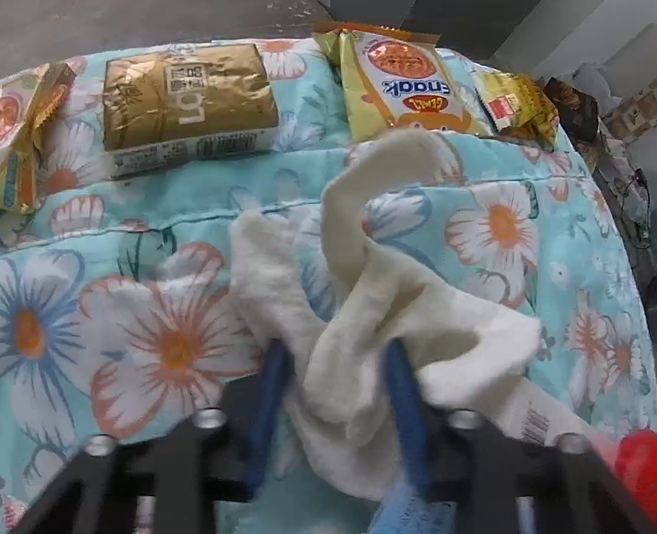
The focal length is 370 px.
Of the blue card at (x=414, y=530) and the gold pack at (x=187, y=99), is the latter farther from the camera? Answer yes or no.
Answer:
Yes.
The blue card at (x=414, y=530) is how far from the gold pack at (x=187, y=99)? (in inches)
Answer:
7.0 inches.
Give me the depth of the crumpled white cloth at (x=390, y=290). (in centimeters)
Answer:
12.3 centimeters.
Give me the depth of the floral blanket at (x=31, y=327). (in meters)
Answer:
0.098 meters.
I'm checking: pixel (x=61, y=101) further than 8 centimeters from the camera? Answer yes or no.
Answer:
Yes.
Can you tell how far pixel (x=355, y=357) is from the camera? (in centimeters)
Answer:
11.8 centimeters.
